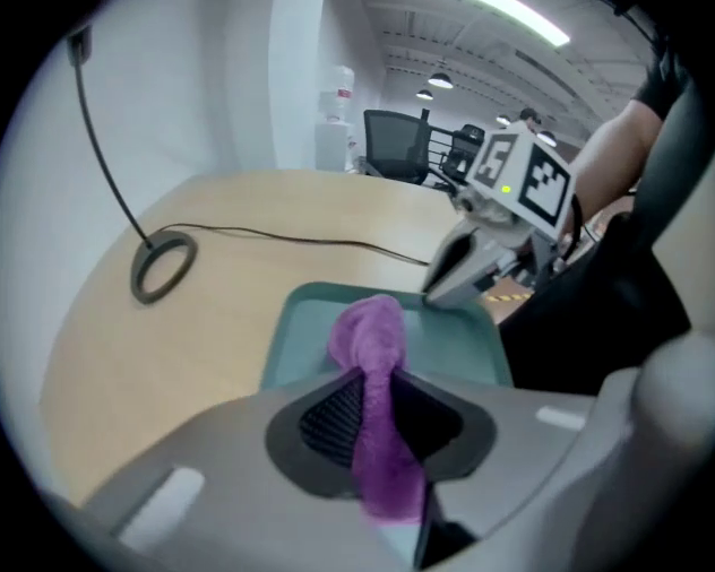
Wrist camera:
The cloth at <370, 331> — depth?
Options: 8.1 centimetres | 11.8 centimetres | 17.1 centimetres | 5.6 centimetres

11.8 centimetres

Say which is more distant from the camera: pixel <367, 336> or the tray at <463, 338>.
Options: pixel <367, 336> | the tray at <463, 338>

the tray at <463, 338>

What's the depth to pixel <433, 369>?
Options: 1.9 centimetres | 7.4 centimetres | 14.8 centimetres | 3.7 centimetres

14.8 centimetres

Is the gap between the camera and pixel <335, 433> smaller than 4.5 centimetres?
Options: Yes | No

No

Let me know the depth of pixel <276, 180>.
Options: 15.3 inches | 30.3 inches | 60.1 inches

15.3 inches

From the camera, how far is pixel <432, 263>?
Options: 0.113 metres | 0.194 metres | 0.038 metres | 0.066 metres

0.194 metres

